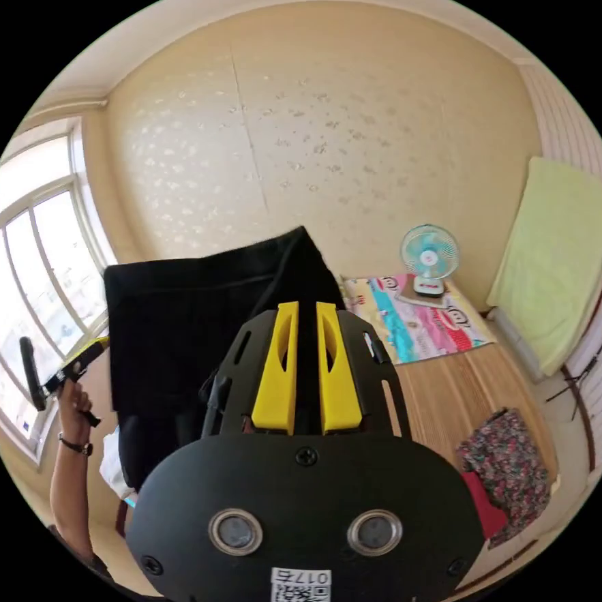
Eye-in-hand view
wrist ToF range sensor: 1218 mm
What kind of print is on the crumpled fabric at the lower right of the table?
It has a small, busy floral-looking print in pink and dark tones.

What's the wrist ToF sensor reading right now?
The wrist ToF sensor reads 1218 mm.

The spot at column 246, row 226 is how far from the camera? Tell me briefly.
1324mm from the camera.

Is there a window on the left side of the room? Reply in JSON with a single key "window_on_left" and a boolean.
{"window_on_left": true}

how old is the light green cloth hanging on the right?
Can't tell from a photo.

